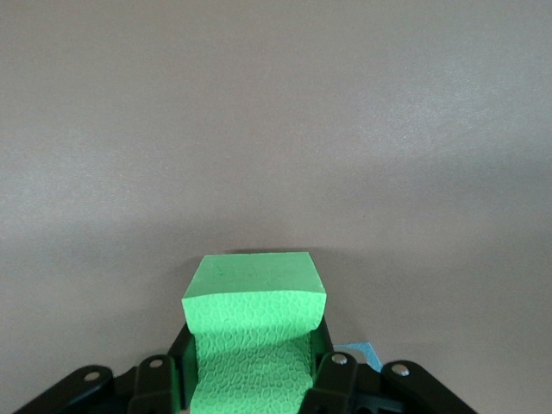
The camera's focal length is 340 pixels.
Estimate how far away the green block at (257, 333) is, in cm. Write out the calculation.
Real size ~ 4.8 cm
Edges: (192, 333), (309, 333)
Size in the image = 309 - 192 = 117 px
Distance = focal length * real size / size in the image = 340 * 4.8 / 117 = 13.9 cm
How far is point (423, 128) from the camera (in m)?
0.20
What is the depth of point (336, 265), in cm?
20.9
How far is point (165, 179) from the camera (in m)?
0.21
